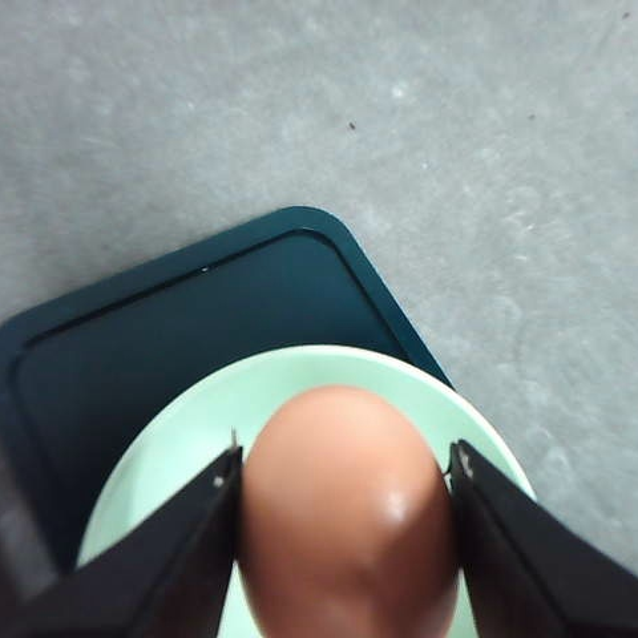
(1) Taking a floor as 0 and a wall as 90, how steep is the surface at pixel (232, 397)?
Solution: 57°
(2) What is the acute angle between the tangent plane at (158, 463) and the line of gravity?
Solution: 38°
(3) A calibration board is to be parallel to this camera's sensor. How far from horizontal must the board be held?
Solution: 26°
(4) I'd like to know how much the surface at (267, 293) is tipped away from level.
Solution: 1°
